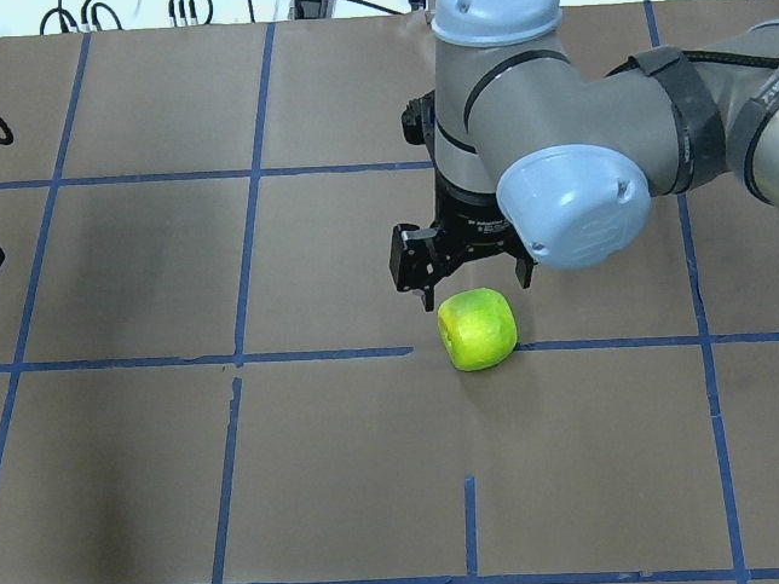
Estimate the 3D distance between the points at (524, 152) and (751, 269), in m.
0.522
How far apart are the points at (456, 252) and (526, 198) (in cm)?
23.2
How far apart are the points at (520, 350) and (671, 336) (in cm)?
15.7
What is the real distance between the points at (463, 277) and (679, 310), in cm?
23.1
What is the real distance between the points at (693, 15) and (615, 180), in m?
0.722
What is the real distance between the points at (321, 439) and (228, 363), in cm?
13.6
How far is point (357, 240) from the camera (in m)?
0.946
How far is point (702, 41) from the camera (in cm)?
103.7
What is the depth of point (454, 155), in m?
0.587
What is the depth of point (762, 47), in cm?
47.4
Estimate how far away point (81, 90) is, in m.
1.060
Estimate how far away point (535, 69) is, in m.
0.485
